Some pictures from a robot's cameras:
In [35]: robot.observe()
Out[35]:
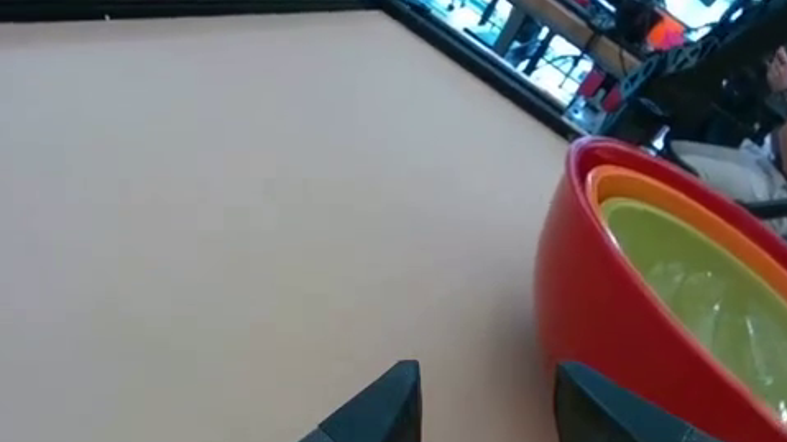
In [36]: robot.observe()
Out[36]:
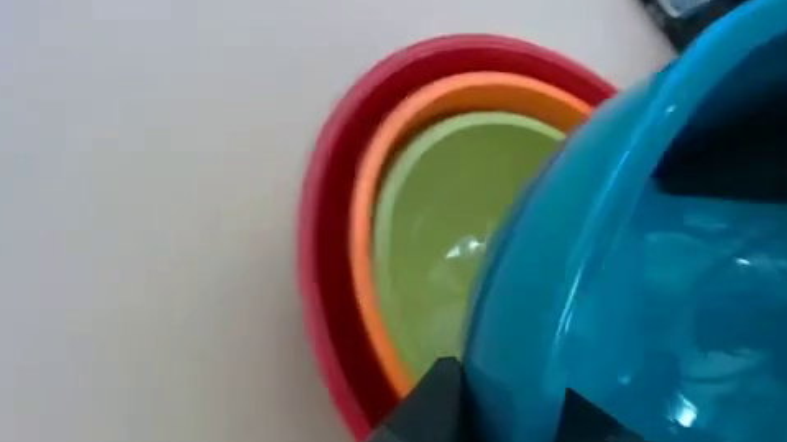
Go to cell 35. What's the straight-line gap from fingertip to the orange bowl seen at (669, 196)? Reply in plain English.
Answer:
Distance is 11.8 inches.
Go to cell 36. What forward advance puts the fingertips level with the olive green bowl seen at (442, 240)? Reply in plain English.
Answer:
The olive green bowl seen at (442, 240): 6.8 inches.
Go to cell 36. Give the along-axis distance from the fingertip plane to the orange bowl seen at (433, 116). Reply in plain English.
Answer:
About 6.9 inches.
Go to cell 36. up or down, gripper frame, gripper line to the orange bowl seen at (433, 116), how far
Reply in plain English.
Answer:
Estimate: 1.9 inches up.
